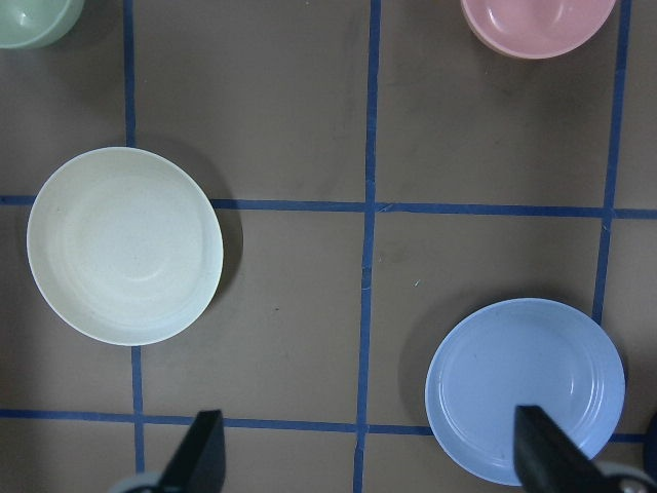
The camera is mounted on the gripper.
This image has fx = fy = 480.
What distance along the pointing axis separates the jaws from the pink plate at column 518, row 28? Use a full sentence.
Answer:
The remaining forward travel before the fingers are even with the pink plate at column 518, row 28 is 31.8 centimeters.
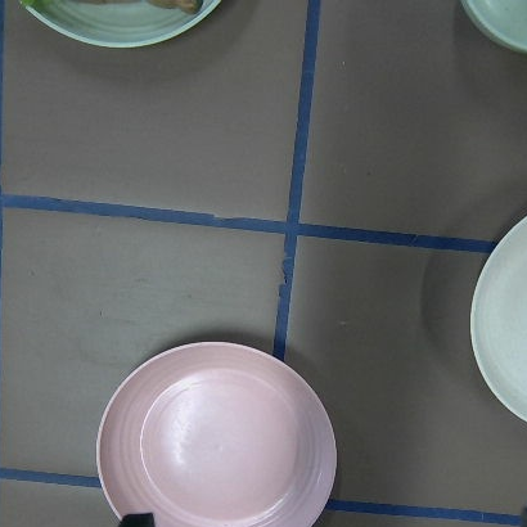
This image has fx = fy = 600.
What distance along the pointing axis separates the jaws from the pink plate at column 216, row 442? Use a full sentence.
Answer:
The remaining forward travel before the fingers are even with the pink plate at column 216, row 442 is 35.1 centimeters.
